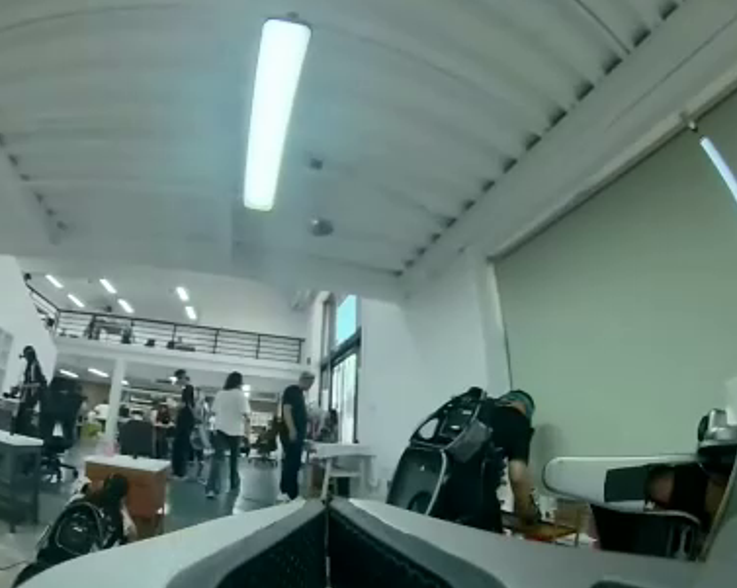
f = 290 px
Question: What's the distance from my viewpoint to the point at (x=460, y=354)?
Answer: ~238 centimeters

Question: What's the distance from my viewpoint to the point at (x=153, y=254)?
Answer: ~246 centimeters

Question: What's the distance from my viewpoint to the point at (x=235, y=110)?
Answer: ~157 centimeters

Question: What's the distance from my viewpoint to the point at (x=401, y=290)?
Answer: ~339 centimeters

Question: What's the distance from my viewpoint to the point at (x=329, y=211)?
Answer: ~248 centimeters

Question: What's the distance from my viewpoint to the point at (x=303, y=157)?
Answer: ~196 centimeters

Question: For the log: distance between the point at (x=235, y=110) and the point at (x=401, y=290)?
Answer: ~239 centimeters

Question: What depth would a depth sensor at the camera report for the point at (x=477, y=325)?
Answer: ~227 centimeters

